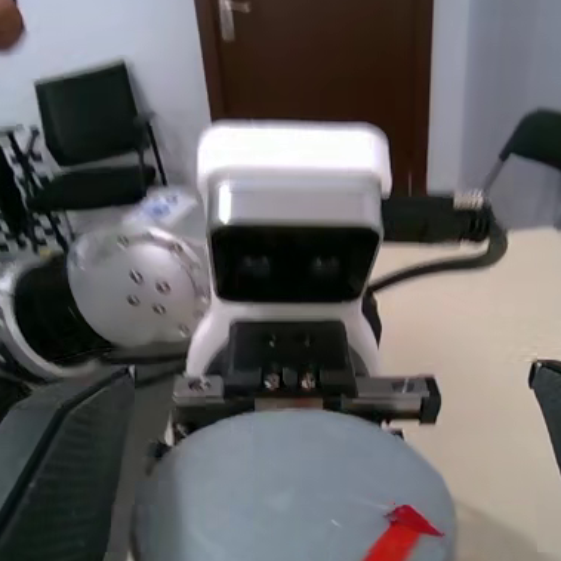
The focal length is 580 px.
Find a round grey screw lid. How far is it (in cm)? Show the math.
Position in the image: (265, 508)
Opposite edges: (133, 547), (455, 547)
Apparent size = 455 - 133 = 322 px
True size: about 4.5 cm
Distance from the camera = focal length * true size / apparent size = 580 * 4.5 / 322 = 8.1 cm
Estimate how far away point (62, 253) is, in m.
0.282
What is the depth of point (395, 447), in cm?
9.4
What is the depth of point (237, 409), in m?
0.150
